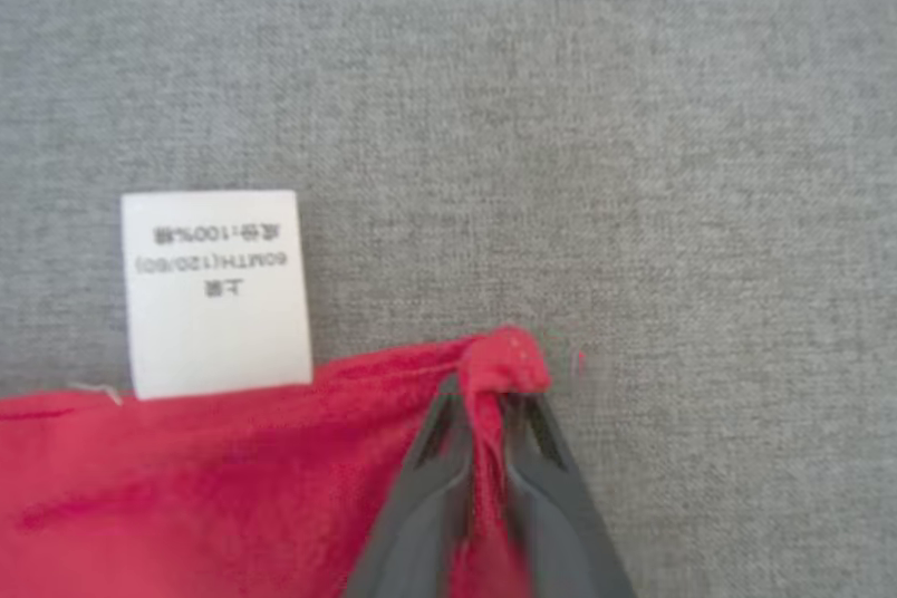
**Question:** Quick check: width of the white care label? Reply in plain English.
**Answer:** The breadth of the white care label is about 3.1 cm.

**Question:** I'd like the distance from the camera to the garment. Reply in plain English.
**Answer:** The estimated depth of the garment from the camera is 9.6 cm.

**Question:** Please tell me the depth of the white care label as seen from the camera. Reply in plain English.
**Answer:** The white care label is at a depth of 9.6 cm.

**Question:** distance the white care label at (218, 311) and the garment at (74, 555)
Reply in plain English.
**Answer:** The Euclidean distance from the white care label at (218, 311) to the garment at (74, 555) measures 5.1 cm.

